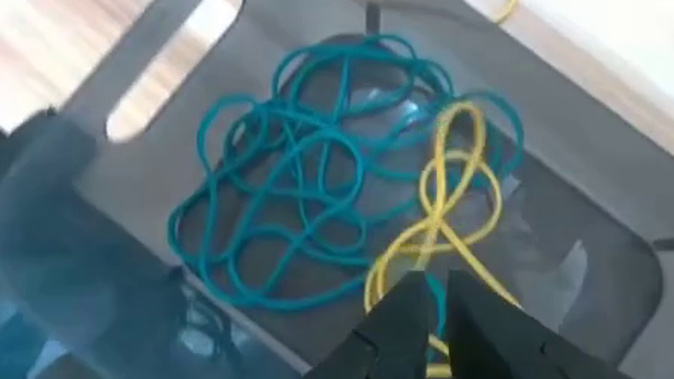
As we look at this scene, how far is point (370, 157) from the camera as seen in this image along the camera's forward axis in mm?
204

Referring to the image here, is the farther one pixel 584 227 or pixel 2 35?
pixel 2 35

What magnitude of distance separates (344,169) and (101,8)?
0.404 feet

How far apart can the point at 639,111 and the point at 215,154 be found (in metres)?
0.178

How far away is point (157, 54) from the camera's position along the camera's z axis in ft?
0.710

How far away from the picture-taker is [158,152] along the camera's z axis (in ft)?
0.695

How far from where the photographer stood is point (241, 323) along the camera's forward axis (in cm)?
20.1

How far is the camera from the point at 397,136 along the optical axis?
0.668 ft

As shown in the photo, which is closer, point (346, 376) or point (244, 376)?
point (346, 376)

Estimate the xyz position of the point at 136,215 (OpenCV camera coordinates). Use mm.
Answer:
(-81, 11, 210)

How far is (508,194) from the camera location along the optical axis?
19.8 cm

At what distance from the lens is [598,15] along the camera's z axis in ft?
0.666

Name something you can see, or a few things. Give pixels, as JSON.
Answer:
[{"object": "yellow band", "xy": [441, 216]}]

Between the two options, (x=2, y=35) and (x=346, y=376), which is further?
(x=2, y=35)

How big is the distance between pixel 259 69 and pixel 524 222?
12.7 centimetres

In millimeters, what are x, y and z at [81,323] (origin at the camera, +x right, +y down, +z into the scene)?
(-100, 53, 206)

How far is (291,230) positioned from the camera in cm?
20.3

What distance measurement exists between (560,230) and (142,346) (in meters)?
0.175
